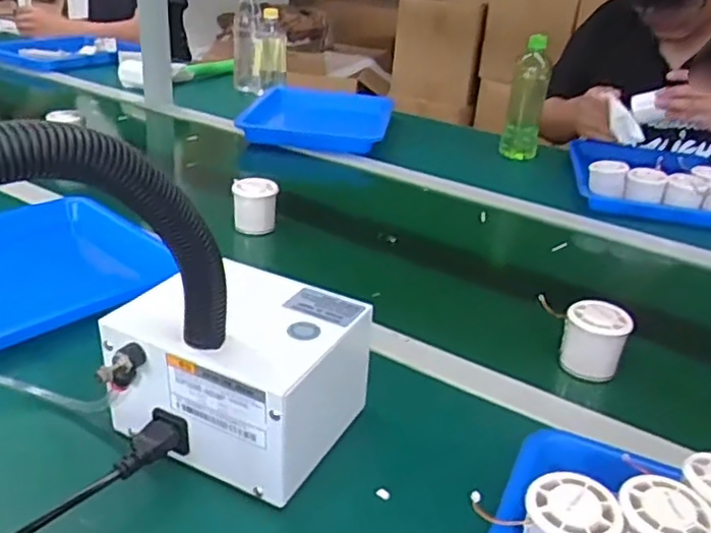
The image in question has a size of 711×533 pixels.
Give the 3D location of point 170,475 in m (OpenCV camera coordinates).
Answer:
(-0.135, 0.152, 0.497)

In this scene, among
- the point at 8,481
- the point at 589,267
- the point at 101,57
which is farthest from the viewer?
the point at 101,57

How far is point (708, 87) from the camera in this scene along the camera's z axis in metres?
1.428

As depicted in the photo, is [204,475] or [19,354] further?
[19,354]

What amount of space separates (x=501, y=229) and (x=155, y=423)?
2.127 ft

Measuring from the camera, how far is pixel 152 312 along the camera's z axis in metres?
0.484

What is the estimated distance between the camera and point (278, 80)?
148.3 cm

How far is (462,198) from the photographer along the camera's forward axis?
3.421ft

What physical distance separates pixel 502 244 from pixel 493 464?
56.5 cm

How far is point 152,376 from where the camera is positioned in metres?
0.483

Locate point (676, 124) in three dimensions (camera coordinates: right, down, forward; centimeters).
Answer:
(58.8, -26.0, 124.8)

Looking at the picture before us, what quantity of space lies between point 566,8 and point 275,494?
229.2 centimetres

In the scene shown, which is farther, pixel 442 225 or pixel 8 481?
pixel 442 225

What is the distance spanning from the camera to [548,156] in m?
1.226

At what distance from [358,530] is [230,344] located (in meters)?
0.157

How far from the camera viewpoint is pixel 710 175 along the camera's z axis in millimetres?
998

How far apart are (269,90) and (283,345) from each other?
3.547ft

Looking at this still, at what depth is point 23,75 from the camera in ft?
5.156

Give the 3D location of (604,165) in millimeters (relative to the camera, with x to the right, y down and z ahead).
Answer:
(371, -151, 1015)

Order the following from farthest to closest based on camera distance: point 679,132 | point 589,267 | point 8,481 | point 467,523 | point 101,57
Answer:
point 101,57, point 679,132, point 589,267, point 8,481, point 467,523

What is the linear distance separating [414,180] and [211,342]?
2.322ft

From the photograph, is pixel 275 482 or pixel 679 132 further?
pixel 679 132

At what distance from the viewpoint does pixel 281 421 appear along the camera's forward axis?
439mm
